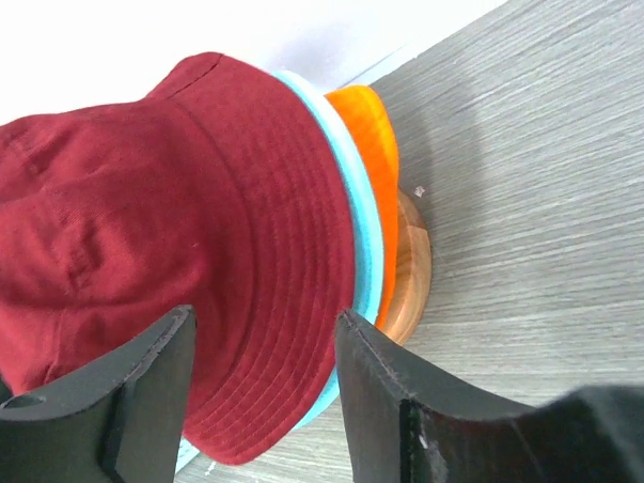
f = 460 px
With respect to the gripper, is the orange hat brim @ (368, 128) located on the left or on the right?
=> Right.
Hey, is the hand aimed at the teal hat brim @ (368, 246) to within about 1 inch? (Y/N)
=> N.
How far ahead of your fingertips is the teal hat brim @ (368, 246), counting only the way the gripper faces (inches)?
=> Approximately 2.8 inches.
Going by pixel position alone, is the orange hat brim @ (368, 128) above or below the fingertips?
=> Above.
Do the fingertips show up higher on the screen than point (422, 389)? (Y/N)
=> Y.
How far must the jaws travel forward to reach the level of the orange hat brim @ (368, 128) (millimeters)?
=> Approximately 141 millimeters.
